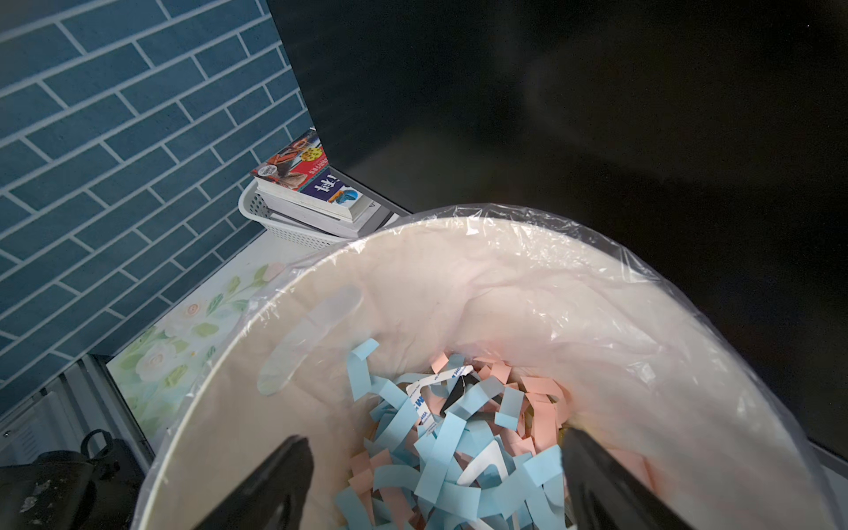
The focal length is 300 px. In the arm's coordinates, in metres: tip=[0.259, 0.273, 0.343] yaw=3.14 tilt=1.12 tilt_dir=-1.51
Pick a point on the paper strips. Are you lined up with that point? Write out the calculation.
Paper strips: at (441, 436)
Spot straight below the gripper: (460, 491)
Error right in the image ≈ -0.016 m
Error up in the image ≈ 0.040 m
Image right, in the arm's axes = (cos(yaw), sin(yaw)) = (cos(3.14), sin(3.14)) = (-1.000, 0.002)
Image up, in the arm's axes = (-sin(yaw), cos(yaw)) = (-0.002, -1.000)
Move = error right * image right + error up * image up = -0.016 * (-1.000, 0.002) + 0.040 * (-0.002, -1.000) = (0.016, -0.040) m
New position = tip + move = (0.259, 0.273) + (0.016, -0.040) = (0.275, 0.233) m
Distance to move = sqrt(0.016^2 + (-0.040)^2) = 0.043 m
Lined up (within 0.02 m)? 0.043 >= 0.02, so no
